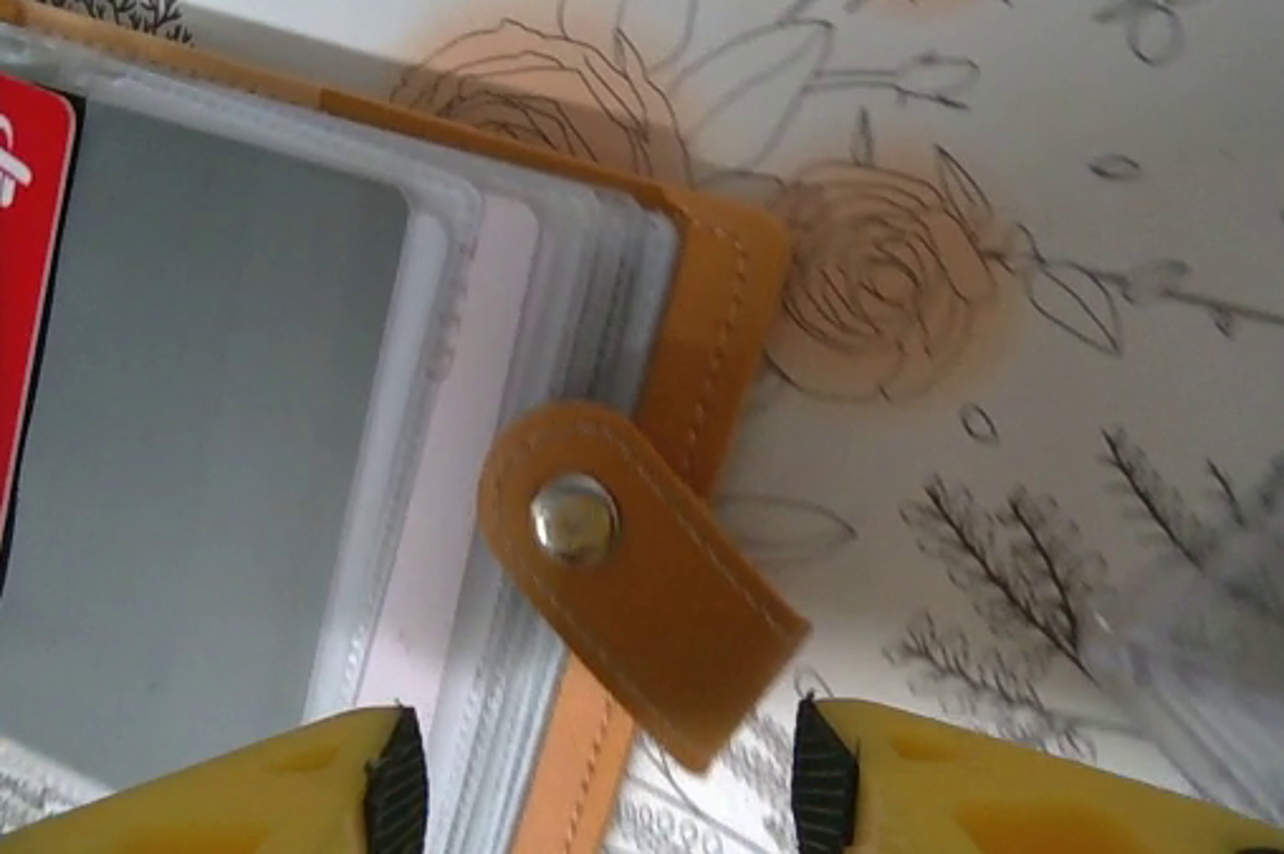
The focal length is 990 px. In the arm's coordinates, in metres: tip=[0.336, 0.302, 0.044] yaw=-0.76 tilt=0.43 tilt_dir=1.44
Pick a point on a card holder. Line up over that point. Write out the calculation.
Card holder: at (628, 410)
Going straight down, the gripper lands at: (636, 702)
Gap right in the image ≈ -0.002 m
Gap up in the image ≈ 0.030 m
Image right, in the arm's axes = (cos(yaw), sin(yaw)) = (cos(-0.76), sin(-0.76)) = (0.725, -0.689)
Image up, in the arm's axes = (-sin(yaw), cos(yaw)) = (0.689, 0.725)
Move = gap right * image right + gap up * image up = -0.002 * (0.725, -0.689) + 0.030 * (0.689, 0.725) = (0.019, 0.023) m
New position = tip + move = (0.336, 0.302) + (0.019, 0.023) = (0.355, 0.325) m
Distance to move = sqrt(0.019^2 + 0.023^2) = 0.030 m
Lined up to begin with (within 0.02 m)? 0.030 >= 0.02, so no
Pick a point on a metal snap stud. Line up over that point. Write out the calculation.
Metal snap stud: at (572, 511)
Going straight down, the gripper lands at: (636, 702)
Gap right in the image ≈ -0.005 m
Gap up in the image ≈ 0.021 m
Image right, in the arm's axes = (cos(yaw), sin(yaw)) = (cos(-0.76), sin(-0.76)) = (0.725, -0.689)
Image up, in the arm's axes = (-sin(yaw), cos(yaw)) = (0.689, 0.725)
Move = gap right * image right + gap up * image up = -0.005 * (0.725, -0.689) + 0.021 * (0.689, 0.725) = (0.011, 0.019) m
New position = tip + move = (0.336, 0.302) + (0.011, 0.019) = (0.347, 0.321) m
Distance to move = sqrt(0.011^2 + 0.019^2) = 0.022 m
Lined up to begin with (within 0.02 m)? 0.022 >= 0.02, so no
